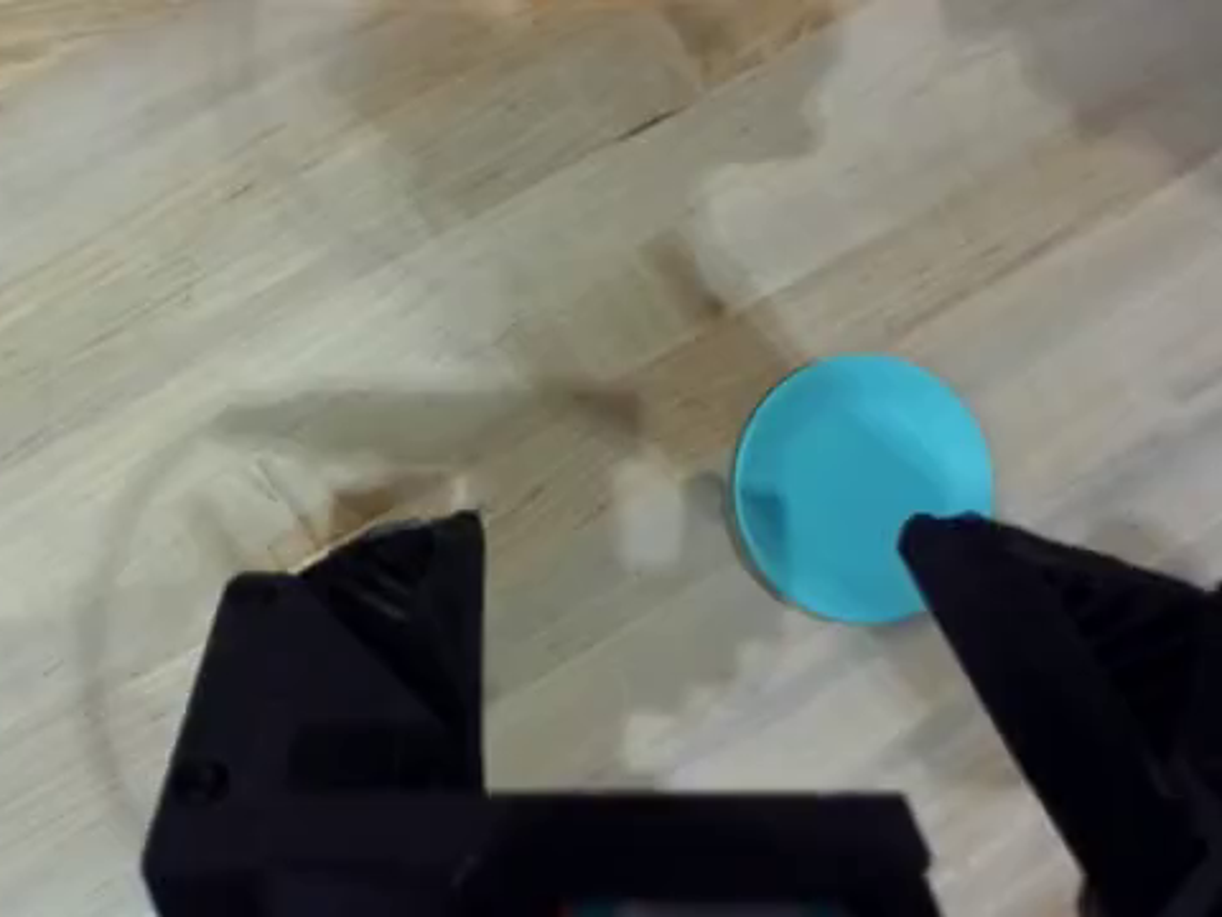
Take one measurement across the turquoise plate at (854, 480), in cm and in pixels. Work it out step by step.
Actual span ≈ 11.9 cm
Edge pixels: (776, 597), (934, 375)
Span in pixels = √((934 - 776)² + (597 - 375)²) = 272 px
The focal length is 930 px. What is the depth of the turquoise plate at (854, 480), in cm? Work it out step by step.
Distance from the camera = focal length × actual span / span in pixels = 930 × 11.9 / 272 = 40.7 cm
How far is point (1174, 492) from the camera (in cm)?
41.8
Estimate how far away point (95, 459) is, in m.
0.377
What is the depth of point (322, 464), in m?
0.385
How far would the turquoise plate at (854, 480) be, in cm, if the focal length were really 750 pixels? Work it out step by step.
Distance from the camera = focal length × actual span / span in pixels = 750 × 11.9 / 272 = 32.8 cm
